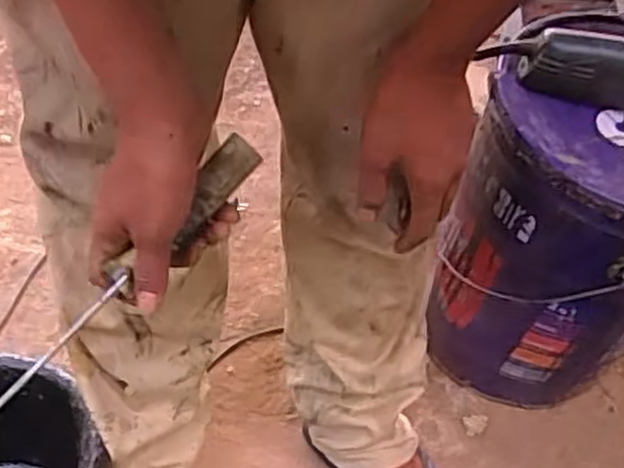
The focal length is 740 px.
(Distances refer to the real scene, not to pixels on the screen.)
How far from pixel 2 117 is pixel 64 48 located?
0.983 meters

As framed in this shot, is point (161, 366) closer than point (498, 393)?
Yes

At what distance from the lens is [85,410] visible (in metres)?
0.697

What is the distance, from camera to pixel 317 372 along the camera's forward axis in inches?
30.99

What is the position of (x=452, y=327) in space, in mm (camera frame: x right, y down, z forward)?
(172, 117, 914)

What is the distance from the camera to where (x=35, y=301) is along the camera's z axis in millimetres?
1025

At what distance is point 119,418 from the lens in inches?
27.10

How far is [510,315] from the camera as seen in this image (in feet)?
2.662

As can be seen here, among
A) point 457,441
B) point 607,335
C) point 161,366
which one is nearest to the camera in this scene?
point 161,366

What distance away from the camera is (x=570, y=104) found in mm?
753

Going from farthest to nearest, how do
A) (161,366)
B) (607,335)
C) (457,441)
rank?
(457,441) → (607,335) → (161,366)

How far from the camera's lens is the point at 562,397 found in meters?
0.918

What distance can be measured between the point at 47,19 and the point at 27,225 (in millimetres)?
706

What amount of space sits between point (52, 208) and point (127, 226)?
0.193 m

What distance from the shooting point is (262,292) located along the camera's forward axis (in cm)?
109.3

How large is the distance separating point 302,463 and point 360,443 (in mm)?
129

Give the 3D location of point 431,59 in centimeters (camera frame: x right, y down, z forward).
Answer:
(7.7, -11.2, 50.6)

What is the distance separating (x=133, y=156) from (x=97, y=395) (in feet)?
1.032

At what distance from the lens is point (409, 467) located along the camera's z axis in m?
0.808

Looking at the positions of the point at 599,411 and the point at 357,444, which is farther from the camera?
the point at 599,411

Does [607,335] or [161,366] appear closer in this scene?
[161,366]

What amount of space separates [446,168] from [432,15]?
0.107 metres

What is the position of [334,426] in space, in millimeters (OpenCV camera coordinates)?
(24, 209, 782)
